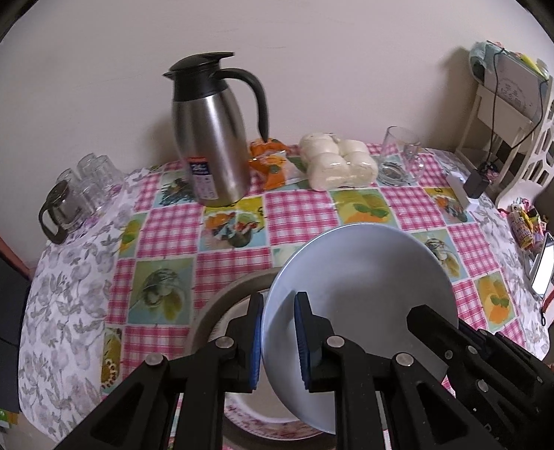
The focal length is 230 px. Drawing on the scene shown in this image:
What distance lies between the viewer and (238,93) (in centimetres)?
45.9

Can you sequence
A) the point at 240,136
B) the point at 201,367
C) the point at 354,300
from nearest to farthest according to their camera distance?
the point at 201,367
the point at 354,300
the point at 240,136

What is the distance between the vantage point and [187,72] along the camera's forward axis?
0.838ft

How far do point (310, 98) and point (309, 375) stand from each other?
1.833ft

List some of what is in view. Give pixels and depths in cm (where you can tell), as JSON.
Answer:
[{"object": "pale blue round ceramic bowl", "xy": [366, 282], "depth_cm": 13.7}, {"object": "clear glass mug", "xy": [401, 155]}, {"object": "black handle", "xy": [262, 103], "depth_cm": 30.8}, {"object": "grey metal basin", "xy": [217, 308], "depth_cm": 25.0}]

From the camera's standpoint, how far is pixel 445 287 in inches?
4.19

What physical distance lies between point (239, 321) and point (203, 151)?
1.015 feet

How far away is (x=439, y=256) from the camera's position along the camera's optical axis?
1.135ft

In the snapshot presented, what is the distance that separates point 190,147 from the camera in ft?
1.09

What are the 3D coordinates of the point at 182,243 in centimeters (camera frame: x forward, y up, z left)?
(37.6, -3.1, 16.5)

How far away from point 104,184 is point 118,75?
26.9 cm

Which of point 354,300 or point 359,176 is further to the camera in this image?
point 359,176

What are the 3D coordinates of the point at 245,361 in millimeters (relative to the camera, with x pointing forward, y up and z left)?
(69, -48, 11)

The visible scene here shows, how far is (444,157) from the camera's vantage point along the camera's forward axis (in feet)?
1.81

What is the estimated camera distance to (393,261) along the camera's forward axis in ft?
0.42

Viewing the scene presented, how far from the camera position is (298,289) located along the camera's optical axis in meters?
0.12

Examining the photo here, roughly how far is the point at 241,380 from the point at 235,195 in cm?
38.6

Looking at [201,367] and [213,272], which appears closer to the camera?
[201,367]
